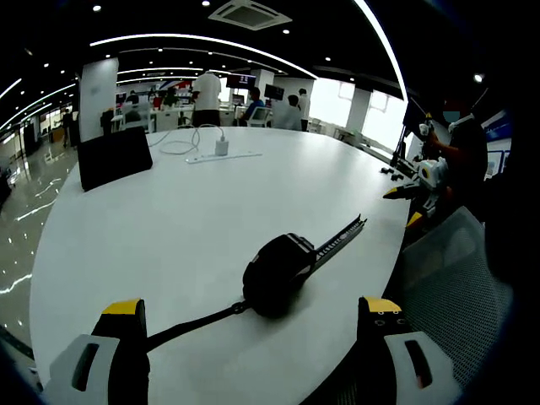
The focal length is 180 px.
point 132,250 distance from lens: 223 mm
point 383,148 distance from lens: 3985 mm
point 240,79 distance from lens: 2630 mm
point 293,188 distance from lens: 481 mm
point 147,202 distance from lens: 325 mm
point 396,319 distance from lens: 61 mm
